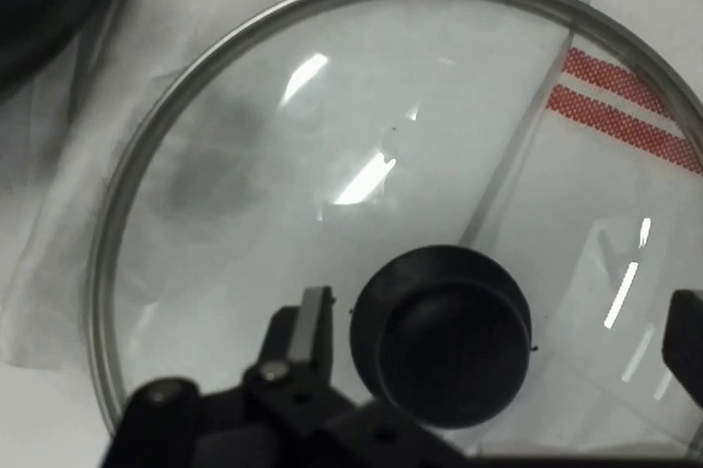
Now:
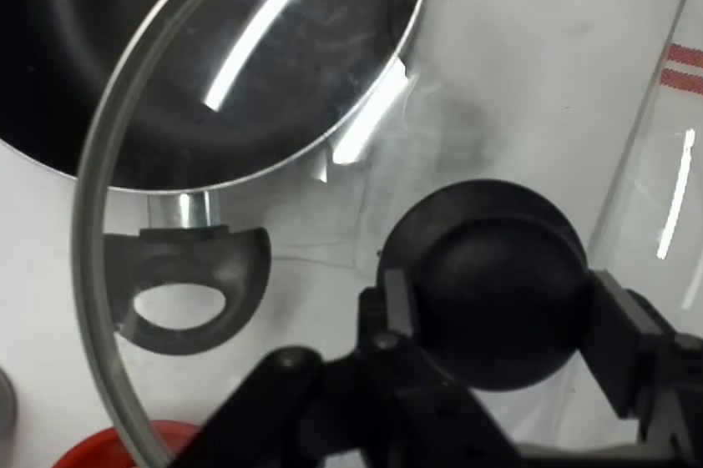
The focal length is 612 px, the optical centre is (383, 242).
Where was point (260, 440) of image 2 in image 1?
on the gripper
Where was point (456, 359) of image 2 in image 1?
moved
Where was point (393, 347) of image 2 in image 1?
on the gripper
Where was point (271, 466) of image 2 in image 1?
on the gripper
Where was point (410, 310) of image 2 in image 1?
on the gripper
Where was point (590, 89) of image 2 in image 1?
[437, 100]
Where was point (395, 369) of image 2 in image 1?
on the gripper
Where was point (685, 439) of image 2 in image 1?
on the gripper
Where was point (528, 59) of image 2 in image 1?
[344, 35]
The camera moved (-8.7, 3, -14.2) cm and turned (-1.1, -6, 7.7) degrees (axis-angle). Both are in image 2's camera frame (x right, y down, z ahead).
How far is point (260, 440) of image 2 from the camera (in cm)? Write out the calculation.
Match in image 1: it moves with the camera, so can't triangulate
Depth by eye ≈ 9.5 cm
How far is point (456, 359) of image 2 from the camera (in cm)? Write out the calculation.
Match in image 1: it moved, so can't triangulate
Depth by eye ≈ 15.9 cm
